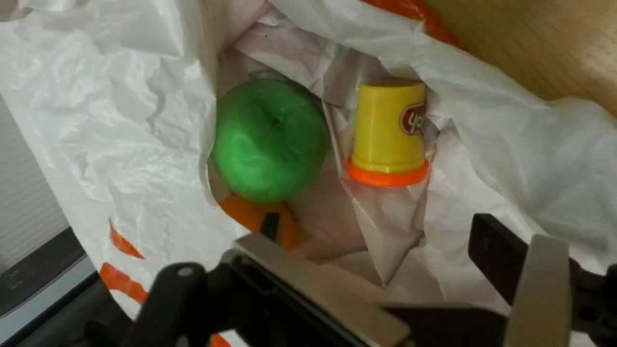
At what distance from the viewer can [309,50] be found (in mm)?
213

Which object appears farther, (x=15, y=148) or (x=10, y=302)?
(x=10, y=302)

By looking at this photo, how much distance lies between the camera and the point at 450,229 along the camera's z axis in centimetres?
23.5

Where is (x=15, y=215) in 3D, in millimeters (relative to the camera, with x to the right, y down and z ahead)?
(-230, 31, 276)

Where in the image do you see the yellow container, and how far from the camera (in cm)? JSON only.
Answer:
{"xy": [385, 129], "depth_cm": 19.1}

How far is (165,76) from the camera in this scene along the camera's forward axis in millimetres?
163

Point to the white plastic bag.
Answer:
[120,111]

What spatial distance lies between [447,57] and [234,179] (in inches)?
4.89

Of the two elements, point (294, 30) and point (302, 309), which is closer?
point (302, 309)

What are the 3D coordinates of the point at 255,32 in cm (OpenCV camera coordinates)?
(-3.3, -8.7, 21.4)

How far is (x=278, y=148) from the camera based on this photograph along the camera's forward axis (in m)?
0.197

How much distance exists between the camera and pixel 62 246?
1.581 ft

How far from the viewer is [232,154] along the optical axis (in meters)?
0.193

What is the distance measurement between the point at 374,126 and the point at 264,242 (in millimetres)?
102

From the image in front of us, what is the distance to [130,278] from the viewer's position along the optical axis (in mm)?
208

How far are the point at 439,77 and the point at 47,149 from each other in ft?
0.717

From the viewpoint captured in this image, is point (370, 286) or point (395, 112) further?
point (370, 286)

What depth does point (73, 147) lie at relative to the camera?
0.199 meters

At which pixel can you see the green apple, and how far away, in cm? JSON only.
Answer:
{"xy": [271, 140], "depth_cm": 19.5}

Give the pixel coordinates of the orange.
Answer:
(250, 215)

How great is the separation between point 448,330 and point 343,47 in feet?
0.540
